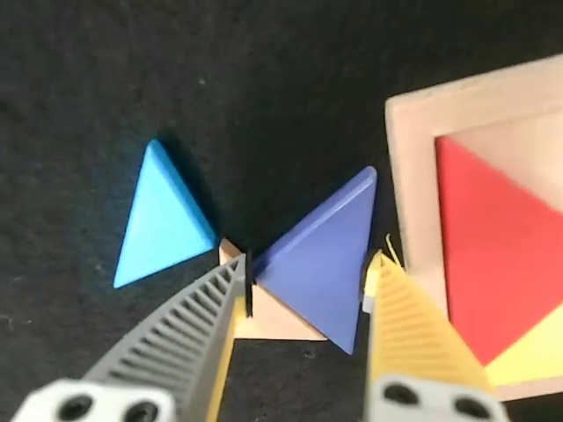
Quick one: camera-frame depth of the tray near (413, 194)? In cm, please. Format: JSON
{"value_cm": 11.1}
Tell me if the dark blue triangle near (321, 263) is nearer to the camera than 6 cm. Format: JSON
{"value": false}
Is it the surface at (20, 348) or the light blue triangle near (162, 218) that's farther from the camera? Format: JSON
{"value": "surface at (20, 348)"}
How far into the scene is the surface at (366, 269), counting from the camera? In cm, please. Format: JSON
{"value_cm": 11.5}
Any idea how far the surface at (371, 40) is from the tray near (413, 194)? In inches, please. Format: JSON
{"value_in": 1.7}
